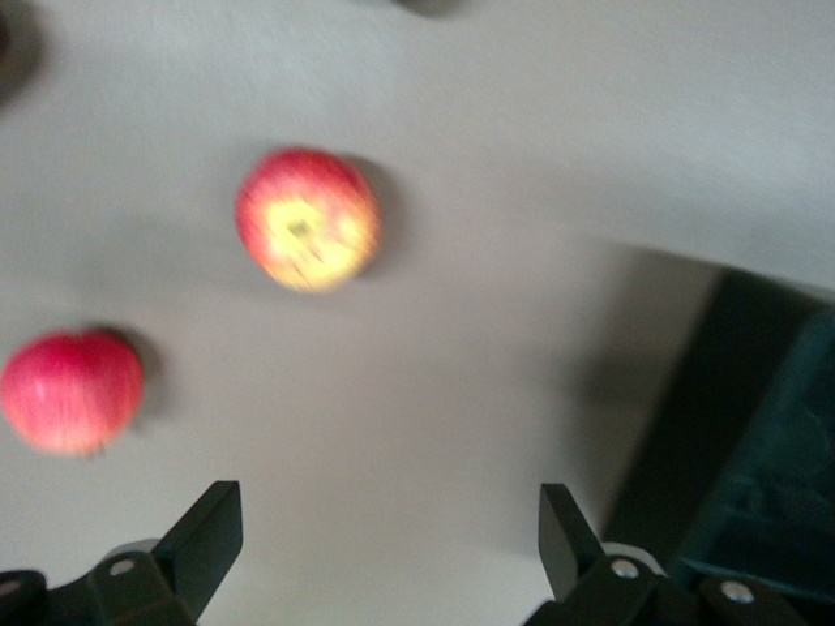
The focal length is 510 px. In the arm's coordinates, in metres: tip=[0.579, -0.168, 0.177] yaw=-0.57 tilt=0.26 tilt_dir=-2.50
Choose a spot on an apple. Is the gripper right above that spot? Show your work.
Apple: pixel (305, 211)
Going straight down, the gripper lands at: (429, 326)
Gap right in the image ≈ -0.054 m
Gap up in the image ≈ 0.083 m
Image right, in the arm's axes = (cos(yaw), sin(yaw)) = (cos(-0.57), sin(-0.57)) = (0.842, -0.540)
Image up, in the arm's axes = (-sin(yaw), cos(yaw)) = (0.540, 0.842)
Move = gap right · image right + gap up · image up = -0.054 · (0.842, -0.540) + 0.083 · (0.540, 0.842) = (-0.001, 0.099) m
Target = tip + move = (0.579, -0.168) + (-0.001, 0.099) = (0.578, -0.069) m
Length of the move = √((-0.001)² + 0.099²) = 0.099 m
Lined up (within 0.02 m)? 0.099 ≥ 0.02, so no
